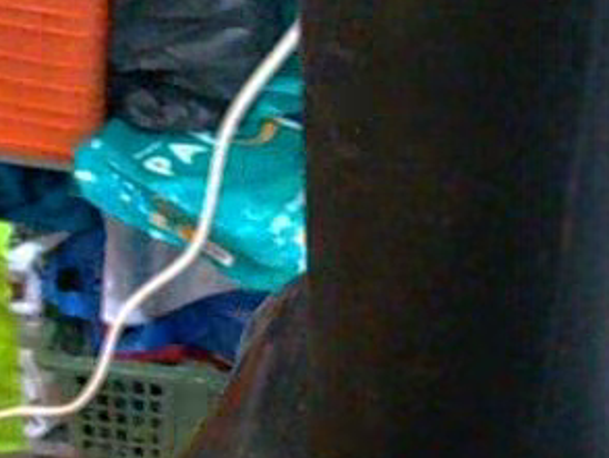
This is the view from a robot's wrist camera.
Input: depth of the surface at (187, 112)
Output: about 0.675 meters
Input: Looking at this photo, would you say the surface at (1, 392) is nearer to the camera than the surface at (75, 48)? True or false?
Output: false
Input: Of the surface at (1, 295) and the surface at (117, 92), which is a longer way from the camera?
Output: the surface at (1, 295)
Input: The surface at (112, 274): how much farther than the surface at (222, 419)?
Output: about 0.710 meters
